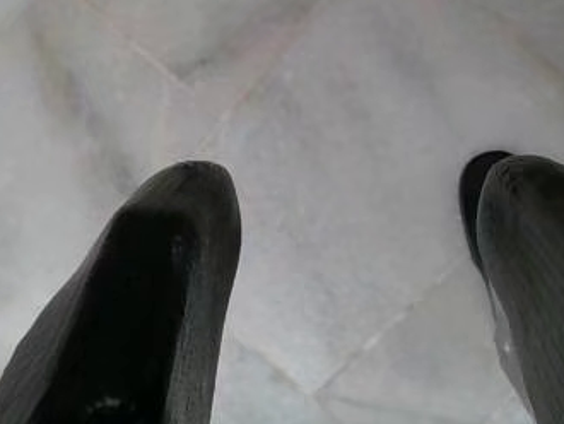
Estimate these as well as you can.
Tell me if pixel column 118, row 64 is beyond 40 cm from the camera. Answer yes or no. yes
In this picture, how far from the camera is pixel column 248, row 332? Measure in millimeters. 712
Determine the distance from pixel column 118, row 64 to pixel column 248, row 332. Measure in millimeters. 309
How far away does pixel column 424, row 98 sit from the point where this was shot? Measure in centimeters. 65.6
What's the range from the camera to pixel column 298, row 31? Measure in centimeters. 68.0
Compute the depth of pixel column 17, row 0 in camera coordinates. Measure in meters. 0.755
